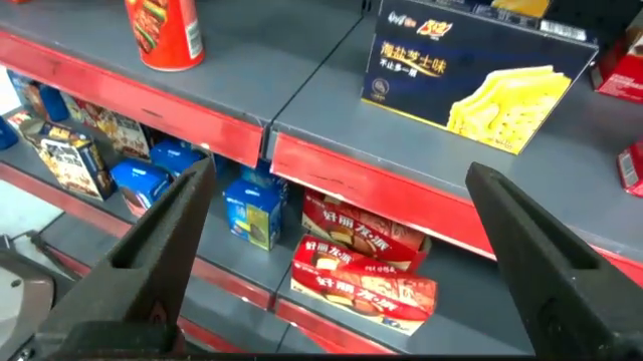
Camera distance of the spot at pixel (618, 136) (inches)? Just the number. 13.9
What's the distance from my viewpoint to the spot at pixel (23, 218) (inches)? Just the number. 45.5
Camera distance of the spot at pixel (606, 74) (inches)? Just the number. 15.7
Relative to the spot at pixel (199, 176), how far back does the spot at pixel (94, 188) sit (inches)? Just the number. 22.1
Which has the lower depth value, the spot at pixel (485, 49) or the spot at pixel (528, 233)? spot at pixel (528, 233)
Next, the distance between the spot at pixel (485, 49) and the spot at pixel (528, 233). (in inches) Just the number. 8.8
